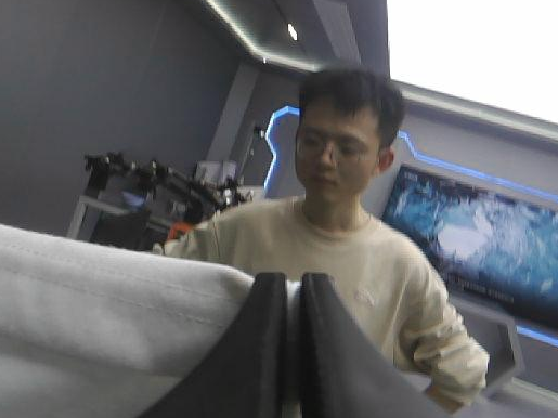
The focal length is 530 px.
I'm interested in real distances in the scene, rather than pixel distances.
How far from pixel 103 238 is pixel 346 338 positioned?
2215 mm

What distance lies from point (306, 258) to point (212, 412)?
3.242 feet

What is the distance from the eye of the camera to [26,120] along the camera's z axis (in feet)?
11.290

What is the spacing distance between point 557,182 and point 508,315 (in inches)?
55.82

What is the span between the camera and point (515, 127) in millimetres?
5192

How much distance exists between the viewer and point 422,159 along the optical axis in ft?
18.621

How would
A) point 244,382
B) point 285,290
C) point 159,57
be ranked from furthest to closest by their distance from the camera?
point 159,57
point 285,290
point 244,382

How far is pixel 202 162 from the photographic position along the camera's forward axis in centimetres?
629.0

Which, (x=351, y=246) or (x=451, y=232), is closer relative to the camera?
(x=351, y=246)

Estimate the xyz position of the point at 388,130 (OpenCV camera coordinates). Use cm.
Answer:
(20.5, -14.7, 99.3)

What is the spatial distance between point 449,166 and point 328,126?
4.941 meters

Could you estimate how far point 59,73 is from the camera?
11.695ft

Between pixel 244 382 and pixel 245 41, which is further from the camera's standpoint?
pixel 245 41

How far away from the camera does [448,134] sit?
5.589 m

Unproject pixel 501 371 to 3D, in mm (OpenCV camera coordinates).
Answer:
(1947, 1422, 4824)

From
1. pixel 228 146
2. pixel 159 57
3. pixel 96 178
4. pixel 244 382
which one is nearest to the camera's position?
pixel 244 382

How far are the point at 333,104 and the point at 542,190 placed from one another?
511.3 cm

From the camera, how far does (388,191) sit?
5.726 meters

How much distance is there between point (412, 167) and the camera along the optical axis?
5691 millimetres

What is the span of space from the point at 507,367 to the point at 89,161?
3.894 meters

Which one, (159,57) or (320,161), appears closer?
(320,161)

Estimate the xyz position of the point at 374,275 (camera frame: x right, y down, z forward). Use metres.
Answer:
(0.182, 0.127, 1.033)

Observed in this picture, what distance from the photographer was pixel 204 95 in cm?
567.2
